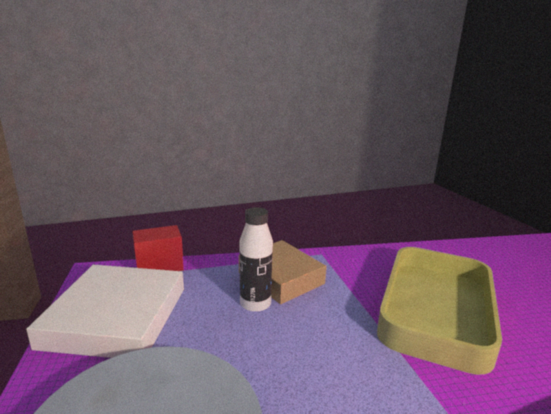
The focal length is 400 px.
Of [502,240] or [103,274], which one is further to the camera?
[502,240]

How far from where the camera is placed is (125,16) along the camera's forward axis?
248.6cm

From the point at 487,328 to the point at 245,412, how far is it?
342mm

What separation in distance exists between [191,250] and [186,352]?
2086mm

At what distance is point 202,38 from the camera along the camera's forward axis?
2689 millimetres

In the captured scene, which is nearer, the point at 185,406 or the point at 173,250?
the point at 185,406

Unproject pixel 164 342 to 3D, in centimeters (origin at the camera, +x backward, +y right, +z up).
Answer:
(-48.7, -13.7, -16.6)

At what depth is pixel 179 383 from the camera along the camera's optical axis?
419 mm

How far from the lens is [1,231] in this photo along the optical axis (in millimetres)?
1655

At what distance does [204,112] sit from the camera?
2870mm

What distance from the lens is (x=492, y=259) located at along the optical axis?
711 millimetres

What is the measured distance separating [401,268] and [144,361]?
1.399 feet

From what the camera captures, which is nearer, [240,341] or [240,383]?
[240,383]

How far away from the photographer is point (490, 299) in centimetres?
53.8

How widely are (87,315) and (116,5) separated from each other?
2516mm

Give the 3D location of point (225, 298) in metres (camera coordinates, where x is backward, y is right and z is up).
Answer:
(-0.576, -0.073, -0.133)

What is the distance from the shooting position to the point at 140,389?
0.41m
